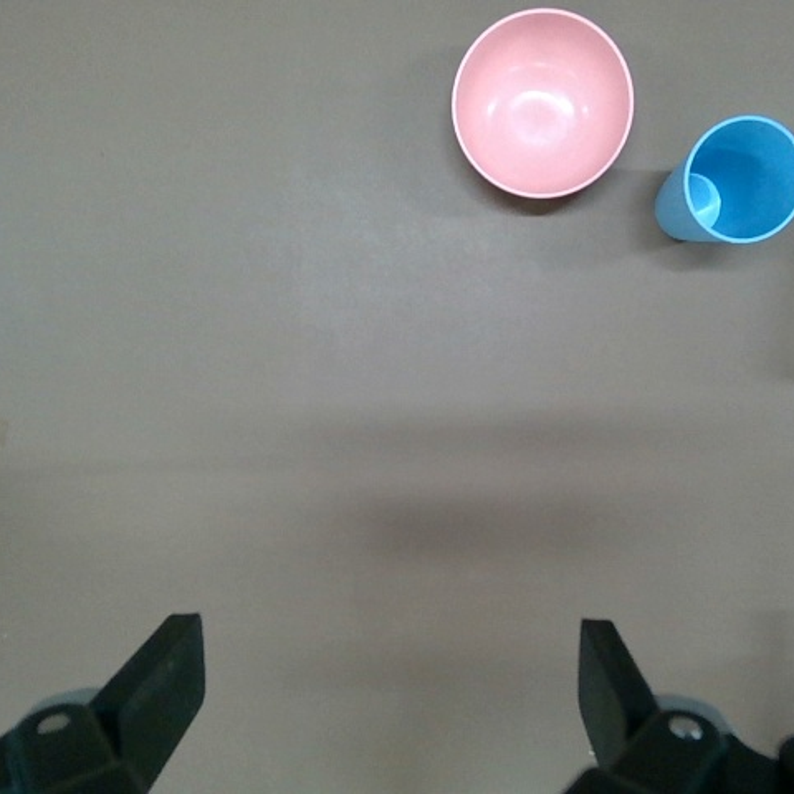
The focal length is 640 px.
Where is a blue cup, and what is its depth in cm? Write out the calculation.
Location: (738, 189)
Opposite edges: (731, 119), (731, 242)
Size in the image = 242 - 119 = 123 px
Actual size ≈ 9.1 cm
Distance from the camera = focal length · actual size / size in the image = 640 · 9.1 / 123 = 47.3 cm
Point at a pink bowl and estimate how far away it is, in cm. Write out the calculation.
Location: (543, 86)
Opposite edges: (452, 103), (632, 103)
Size in the image = 632 - 452 = 180 px
Actual size ≈ 13.5 cm
Distance from the camera = focal length · actual size / size in the image = 640 · 13.5 / 180 = 48.0 cm
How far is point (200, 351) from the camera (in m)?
0.552
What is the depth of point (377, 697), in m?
0.593
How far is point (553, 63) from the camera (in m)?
0.496
